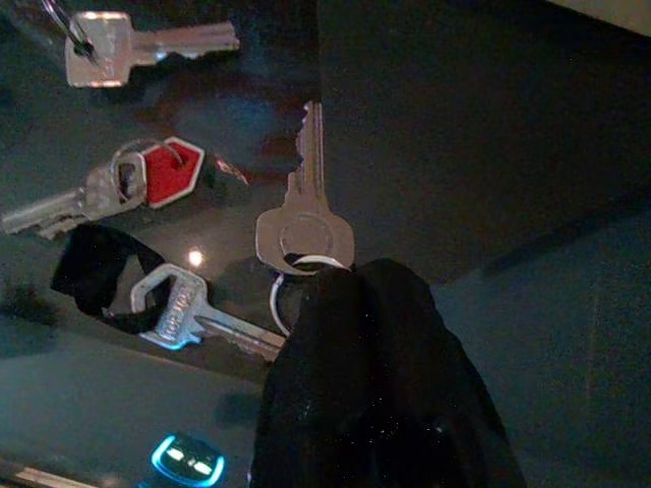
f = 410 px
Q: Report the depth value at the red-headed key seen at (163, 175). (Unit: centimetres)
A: Around 11.9 cm.
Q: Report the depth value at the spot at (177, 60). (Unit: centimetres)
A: Around 13.4 cm.
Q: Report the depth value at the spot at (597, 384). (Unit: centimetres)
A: Around 11.1 cm.
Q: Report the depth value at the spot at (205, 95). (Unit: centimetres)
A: Around 13.2 cm.
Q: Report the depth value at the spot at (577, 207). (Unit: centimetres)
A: Around 12.1 cm.
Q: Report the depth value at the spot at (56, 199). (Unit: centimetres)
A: Around 12.0 cm.
